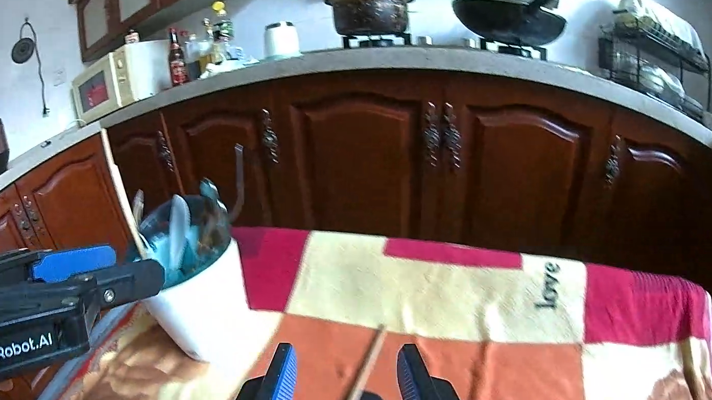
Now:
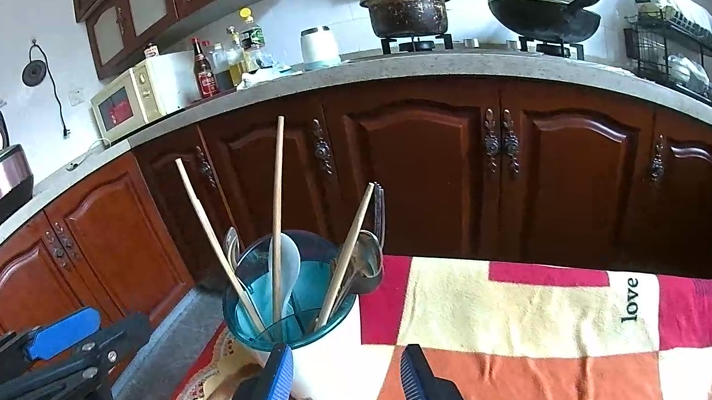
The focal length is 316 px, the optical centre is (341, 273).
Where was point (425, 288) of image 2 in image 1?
[319, 260]
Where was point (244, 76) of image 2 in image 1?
[209, 66]
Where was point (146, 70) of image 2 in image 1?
[124, 55]
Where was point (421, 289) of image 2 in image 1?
[315, 260]
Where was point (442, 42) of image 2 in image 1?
[402, 41]
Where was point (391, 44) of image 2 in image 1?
[351, 42]
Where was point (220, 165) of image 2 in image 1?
[178, 150]
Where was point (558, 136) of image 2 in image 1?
[503, 132]
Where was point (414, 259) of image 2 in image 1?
[313, 233]
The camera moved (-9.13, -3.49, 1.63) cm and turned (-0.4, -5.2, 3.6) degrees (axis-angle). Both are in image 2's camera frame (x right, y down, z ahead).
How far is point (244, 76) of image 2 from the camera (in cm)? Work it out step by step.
In image 1: (209, 66)
Lens distortion: too large to triangulate
Depth ≈ 78.4 cm
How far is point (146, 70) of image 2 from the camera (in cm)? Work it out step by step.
In image 1: (124, 55)
Lens distortion: too large to triangulate
Depth ≈ 89.8 cm
